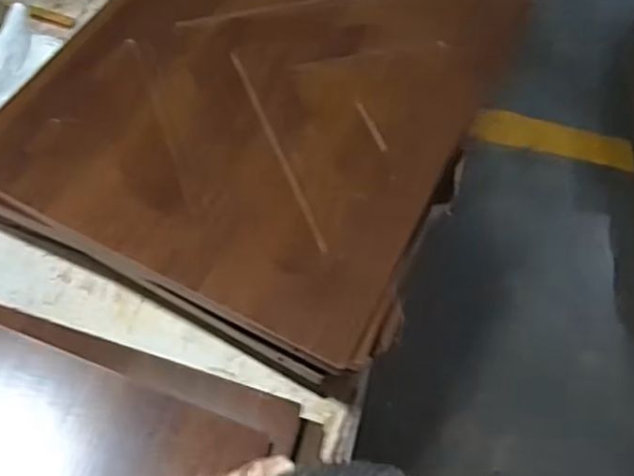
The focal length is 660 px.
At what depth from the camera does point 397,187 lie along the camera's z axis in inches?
19.45

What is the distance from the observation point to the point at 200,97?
525 mm

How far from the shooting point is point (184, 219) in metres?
0.456

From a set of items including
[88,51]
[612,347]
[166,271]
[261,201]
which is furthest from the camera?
[612,347]

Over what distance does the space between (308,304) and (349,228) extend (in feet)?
0.220

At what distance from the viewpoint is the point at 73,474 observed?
36.0 cm

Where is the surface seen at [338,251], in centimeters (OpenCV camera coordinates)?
(1.2, 0.9, 46.1)

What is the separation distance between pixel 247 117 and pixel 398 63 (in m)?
0.140

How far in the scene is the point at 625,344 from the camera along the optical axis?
152.7cm

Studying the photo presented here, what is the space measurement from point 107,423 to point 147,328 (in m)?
0.117

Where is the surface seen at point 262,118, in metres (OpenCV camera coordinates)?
(-0.046, -0.095, 0.522)

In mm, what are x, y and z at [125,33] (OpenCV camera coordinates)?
(-168, -178, 552)

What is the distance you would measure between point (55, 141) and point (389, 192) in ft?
0.844

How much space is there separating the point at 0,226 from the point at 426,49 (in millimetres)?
389

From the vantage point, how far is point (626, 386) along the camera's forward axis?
1524 millimetres

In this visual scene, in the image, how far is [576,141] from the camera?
1.908 meters

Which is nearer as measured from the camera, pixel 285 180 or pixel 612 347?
pixel 285 180

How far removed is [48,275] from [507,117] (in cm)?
159.1

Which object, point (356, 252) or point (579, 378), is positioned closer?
point (356, 252)

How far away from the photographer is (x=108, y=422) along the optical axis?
0.376m

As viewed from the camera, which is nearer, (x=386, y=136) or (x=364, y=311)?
(x=364, y=311)

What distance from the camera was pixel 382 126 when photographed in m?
0.527

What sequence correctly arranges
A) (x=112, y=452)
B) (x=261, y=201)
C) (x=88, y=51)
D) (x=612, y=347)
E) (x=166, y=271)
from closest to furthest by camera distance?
1. (x=112, y=452)
2. (x=166, y=271)
3. (x=261, y=201)
4. (x=88, y=51)
5. (x=612, y=347)
